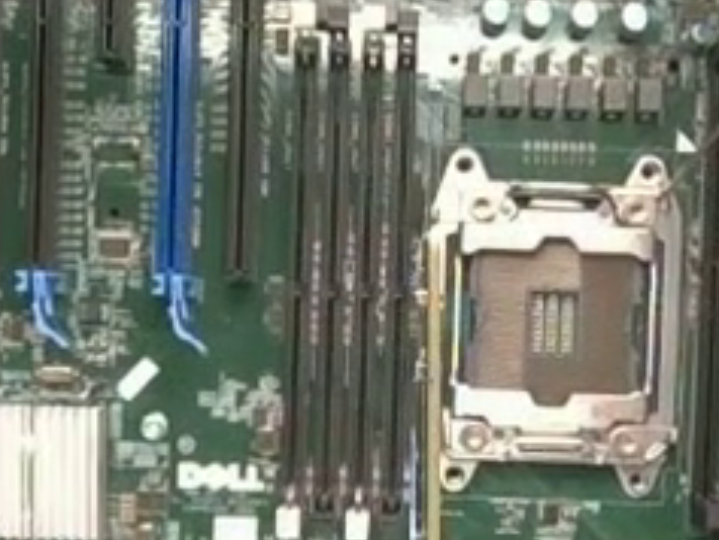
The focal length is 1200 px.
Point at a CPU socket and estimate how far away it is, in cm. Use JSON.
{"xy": [562, 289], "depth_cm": 36.3}
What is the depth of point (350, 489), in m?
0.36
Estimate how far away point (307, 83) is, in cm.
36.3
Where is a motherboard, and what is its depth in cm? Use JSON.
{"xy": [398, 259], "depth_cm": 36.5}
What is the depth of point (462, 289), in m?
0.36
